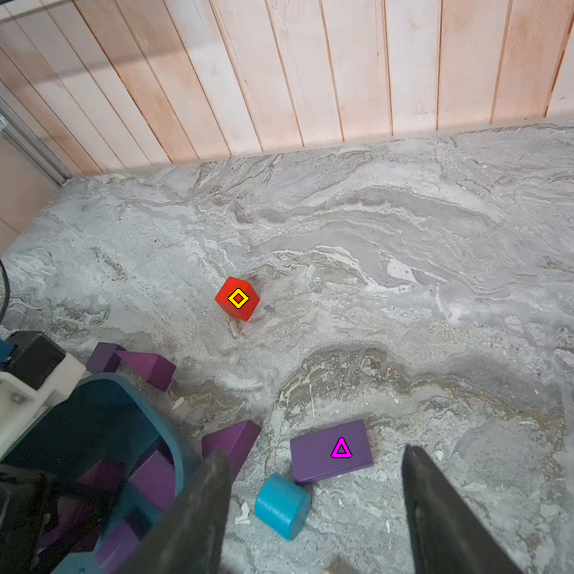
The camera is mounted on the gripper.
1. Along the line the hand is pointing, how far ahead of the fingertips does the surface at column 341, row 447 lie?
104 millimeters
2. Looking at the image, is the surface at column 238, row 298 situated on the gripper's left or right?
Left
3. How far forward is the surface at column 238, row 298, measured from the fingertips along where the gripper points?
228 millimeters
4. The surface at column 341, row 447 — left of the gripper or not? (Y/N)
N
